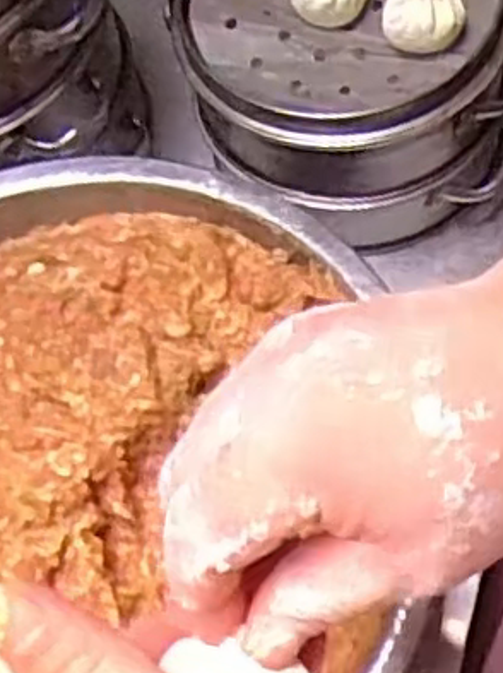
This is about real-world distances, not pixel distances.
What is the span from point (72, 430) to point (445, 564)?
0.941 feet

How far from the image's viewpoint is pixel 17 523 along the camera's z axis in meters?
0.487

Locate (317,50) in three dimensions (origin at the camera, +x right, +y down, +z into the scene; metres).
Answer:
(0.037, -0.160, 0.577)

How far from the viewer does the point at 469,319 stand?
9.94 inches

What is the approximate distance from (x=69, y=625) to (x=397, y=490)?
8.1 cm

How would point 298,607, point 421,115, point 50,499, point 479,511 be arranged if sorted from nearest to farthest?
point 479,511 → point 298,607 → point 50,499 → point 421,115

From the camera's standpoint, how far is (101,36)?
24.46 inches

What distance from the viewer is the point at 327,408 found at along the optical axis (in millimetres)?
236

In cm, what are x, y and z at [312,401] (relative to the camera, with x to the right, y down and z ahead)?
(1.4, 1.5, 23.8)

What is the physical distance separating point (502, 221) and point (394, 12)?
0.163 m

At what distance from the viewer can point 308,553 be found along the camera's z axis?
26.6 cm

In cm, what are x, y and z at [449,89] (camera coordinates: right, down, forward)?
(10.6, -13.3, 54.8)

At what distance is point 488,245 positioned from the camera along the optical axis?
0.649 metres

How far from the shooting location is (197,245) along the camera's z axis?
1.807ft

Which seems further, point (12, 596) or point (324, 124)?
point (324, 124)

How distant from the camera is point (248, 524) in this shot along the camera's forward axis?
0.242 m

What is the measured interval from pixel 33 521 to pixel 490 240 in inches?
13.01

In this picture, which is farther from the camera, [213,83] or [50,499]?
[213,83]

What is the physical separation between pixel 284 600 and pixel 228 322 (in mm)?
272

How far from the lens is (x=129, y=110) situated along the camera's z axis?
68.9cm

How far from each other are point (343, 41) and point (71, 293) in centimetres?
20.3

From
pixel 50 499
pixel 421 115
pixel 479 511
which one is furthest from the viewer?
pixel 421 115

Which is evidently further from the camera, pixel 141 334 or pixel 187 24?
pixel 187 24
